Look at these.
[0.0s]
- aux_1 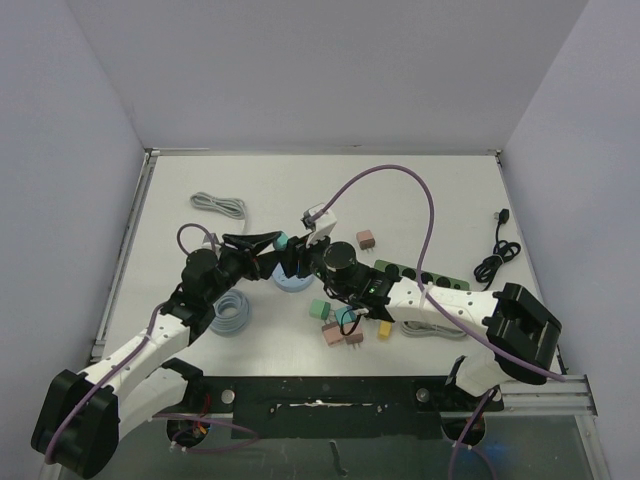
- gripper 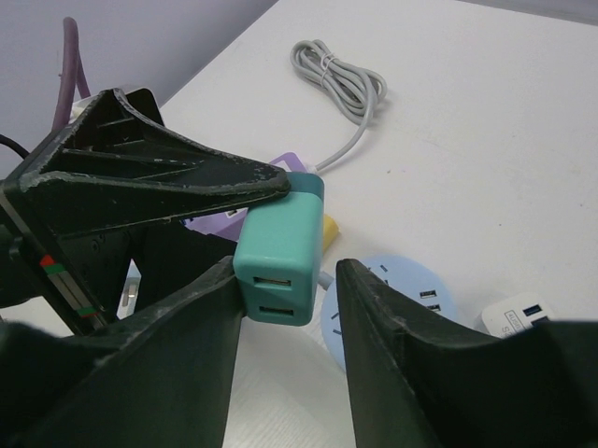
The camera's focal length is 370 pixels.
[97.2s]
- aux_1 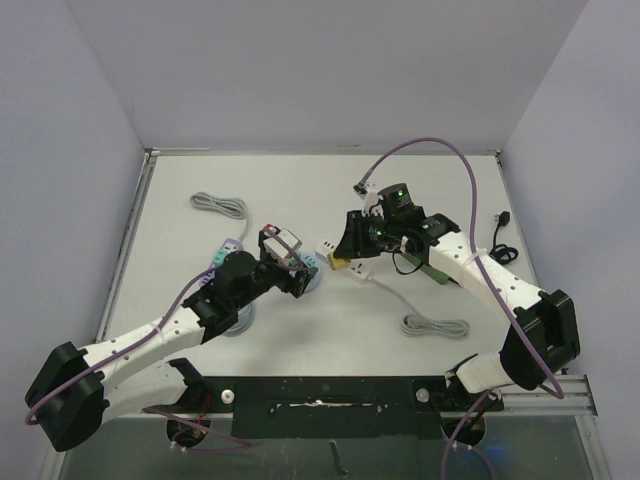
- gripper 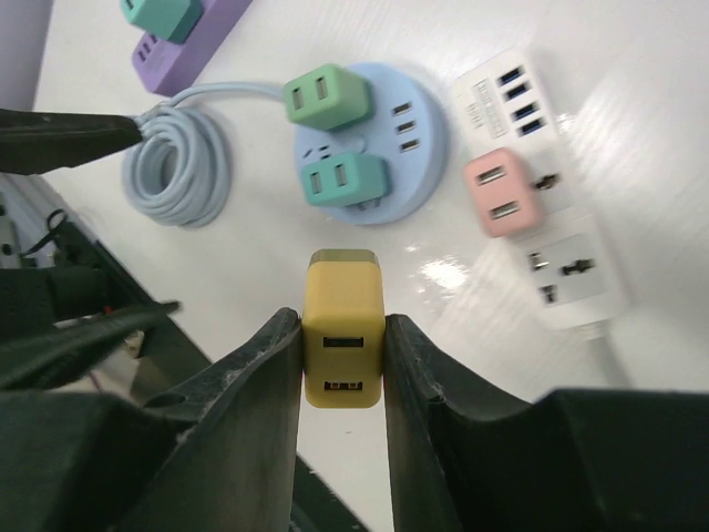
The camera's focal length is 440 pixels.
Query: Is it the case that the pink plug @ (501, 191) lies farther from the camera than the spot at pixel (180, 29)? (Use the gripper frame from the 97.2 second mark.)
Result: No
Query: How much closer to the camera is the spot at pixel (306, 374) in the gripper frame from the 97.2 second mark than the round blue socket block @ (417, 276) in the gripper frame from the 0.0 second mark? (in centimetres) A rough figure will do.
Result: 17 cm
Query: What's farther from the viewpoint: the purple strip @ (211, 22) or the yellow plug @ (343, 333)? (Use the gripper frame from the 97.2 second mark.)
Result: The purple strip
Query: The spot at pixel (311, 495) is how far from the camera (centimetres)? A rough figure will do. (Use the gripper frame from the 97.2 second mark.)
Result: 39 cm
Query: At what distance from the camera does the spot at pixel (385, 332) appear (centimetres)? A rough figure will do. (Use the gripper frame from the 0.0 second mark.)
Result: 8 cm
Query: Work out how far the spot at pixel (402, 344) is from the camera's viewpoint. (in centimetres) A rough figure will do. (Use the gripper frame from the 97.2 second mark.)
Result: 10 cm
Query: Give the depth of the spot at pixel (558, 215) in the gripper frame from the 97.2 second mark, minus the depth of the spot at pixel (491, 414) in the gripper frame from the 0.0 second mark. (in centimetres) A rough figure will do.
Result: 19 cm
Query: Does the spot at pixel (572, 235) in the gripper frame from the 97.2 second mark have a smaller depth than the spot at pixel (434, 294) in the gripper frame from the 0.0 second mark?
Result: Yes
